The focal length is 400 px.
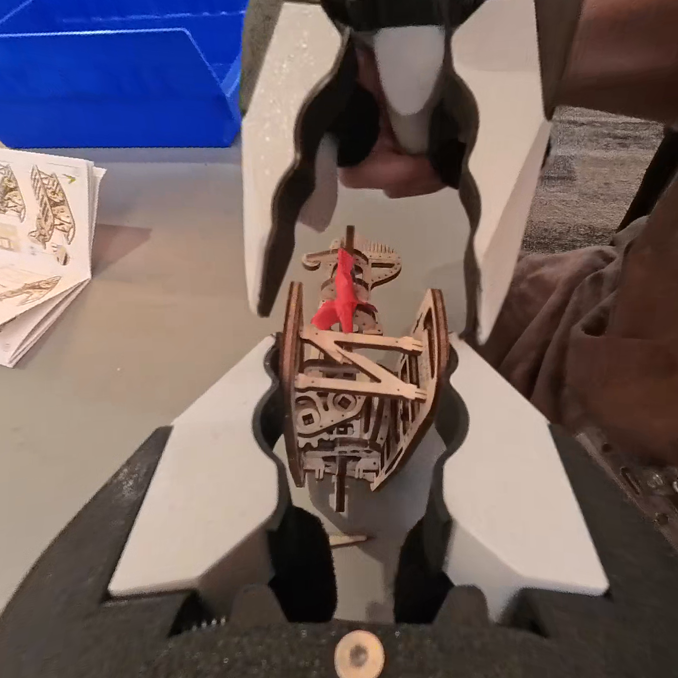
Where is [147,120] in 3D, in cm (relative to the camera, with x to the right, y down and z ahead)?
(-18.7, -21.3, 44.0)

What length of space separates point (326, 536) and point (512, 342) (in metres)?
0.178

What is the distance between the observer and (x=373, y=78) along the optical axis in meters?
0.173

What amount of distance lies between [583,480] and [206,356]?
0.258m

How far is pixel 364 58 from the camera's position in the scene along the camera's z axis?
6.70 inches

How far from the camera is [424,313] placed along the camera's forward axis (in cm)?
13.5

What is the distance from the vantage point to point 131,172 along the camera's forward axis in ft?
1.457

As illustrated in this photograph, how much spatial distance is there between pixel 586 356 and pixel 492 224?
0.148 metres

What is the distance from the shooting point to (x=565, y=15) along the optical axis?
12.1cm

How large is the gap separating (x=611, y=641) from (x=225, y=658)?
0.051m

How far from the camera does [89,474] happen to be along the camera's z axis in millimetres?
247

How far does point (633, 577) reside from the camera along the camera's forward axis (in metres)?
0.056

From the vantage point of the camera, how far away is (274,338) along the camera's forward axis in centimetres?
12.9

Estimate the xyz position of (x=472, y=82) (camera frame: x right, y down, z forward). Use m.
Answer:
(0.040, -0.074, 0.125)

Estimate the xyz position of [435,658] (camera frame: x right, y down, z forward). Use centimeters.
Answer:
(1.2, 3.9, 4.5)

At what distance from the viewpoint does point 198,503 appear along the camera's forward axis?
73mm

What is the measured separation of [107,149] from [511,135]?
48.6cm

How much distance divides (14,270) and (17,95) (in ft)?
0.664
